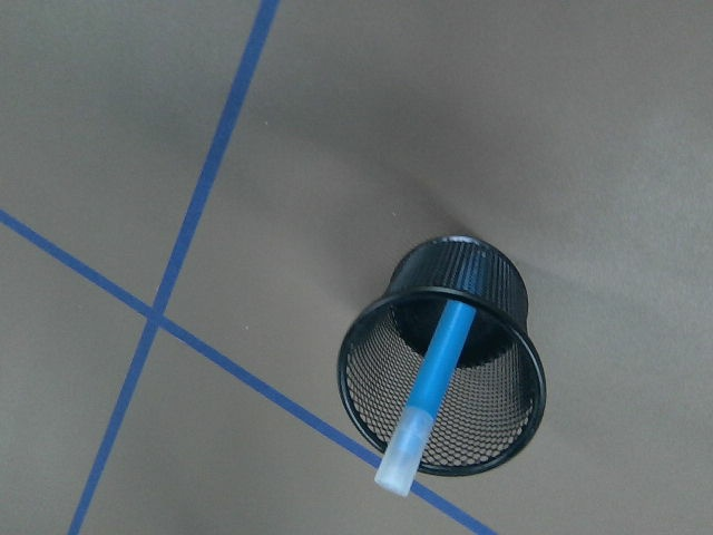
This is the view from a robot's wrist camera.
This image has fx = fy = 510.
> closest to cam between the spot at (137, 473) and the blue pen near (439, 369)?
the blue pen near (439, 369)
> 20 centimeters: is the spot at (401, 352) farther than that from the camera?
yep
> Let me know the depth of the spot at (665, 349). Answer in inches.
11.5 inches
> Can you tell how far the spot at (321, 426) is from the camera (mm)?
374 millimeters
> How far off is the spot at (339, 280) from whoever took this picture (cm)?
33.5 centimeters
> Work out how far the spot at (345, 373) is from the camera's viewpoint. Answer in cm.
25.8 centimeters
